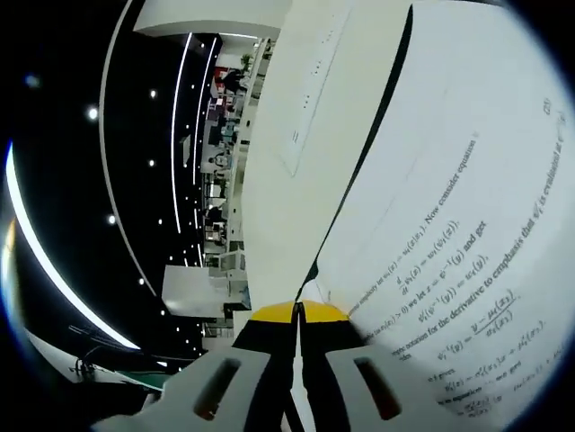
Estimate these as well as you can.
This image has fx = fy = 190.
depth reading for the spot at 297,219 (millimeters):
221
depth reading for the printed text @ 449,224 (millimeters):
53
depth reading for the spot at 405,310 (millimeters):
67
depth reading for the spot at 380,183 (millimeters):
90
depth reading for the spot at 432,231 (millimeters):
60
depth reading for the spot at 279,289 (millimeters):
278
